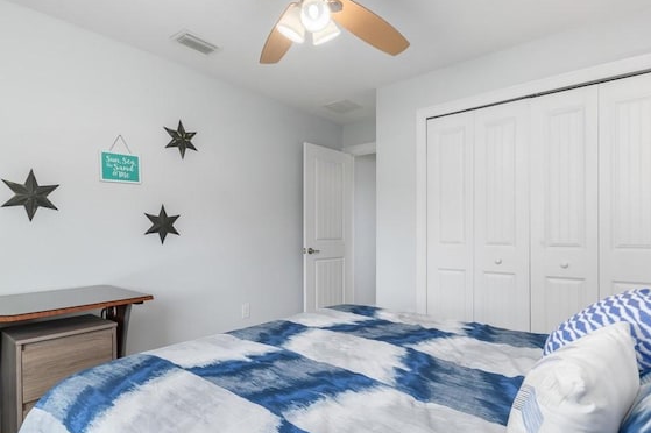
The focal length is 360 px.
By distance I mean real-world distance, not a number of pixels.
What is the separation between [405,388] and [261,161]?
2.97m

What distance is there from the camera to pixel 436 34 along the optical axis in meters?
2.52

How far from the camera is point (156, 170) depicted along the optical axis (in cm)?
288

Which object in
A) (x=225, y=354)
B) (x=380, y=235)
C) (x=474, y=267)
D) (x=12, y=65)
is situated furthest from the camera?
(x=380, y=235)

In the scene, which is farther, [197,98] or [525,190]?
[197,98]

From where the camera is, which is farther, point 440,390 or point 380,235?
point 380,235

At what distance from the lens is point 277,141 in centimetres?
385

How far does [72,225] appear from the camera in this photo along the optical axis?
2435 mm

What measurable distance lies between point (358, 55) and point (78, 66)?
1.93 m

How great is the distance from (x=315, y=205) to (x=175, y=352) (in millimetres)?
2703

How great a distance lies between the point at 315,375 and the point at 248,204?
8.49ft

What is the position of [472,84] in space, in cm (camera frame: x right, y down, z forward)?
(117, -105, 289)

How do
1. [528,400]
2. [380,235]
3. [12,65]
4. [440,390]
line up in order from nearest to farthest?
1. [528,400]
2. [440,390]
3. [12,65]
4. [380,235]

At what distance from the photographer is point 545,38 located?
2.55 metres

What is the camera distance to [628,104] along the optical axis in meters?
2.25

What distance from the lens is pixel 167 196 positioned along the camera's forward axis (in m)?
2.94

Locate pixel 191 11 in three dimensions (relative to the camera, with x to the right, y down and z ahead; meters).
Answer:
(-0.82, -1.26, 2.28)

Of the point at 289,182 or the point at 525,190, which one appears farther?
the point at 289,182

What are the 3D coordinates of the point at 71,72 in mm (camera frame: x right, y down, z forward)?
(-1665, -943, 2464)

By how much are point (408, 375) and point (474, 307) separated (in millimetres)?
1958

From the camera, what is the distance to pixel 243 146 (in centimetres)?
352

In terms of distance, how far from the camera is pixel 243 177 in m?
3.51

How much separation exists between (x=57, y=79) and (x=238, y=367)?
2322 mm
